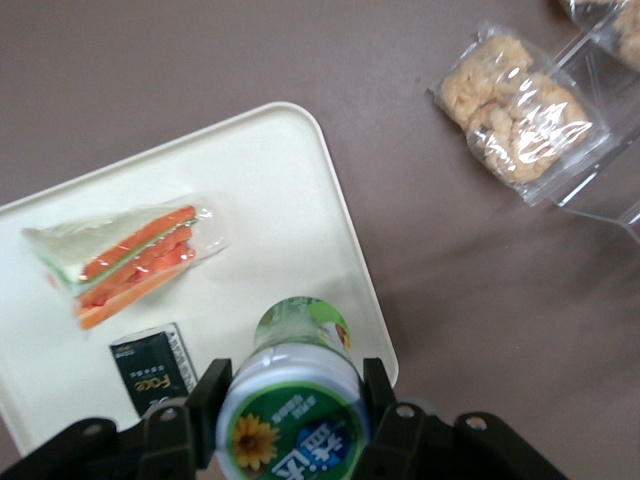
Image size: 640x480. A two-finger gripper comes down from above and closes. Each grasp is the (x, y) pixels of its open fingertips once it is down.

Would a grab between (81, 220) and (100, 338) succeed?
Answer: Yes

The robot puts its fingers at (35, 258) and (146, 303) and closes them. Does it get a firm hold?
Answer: No

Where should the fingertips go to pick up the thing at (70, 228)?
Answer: [[68, 219], [107, 340]]

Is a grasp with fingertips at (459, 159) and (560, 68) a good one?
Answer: Yes

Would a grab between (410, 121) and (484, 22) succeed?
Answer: No

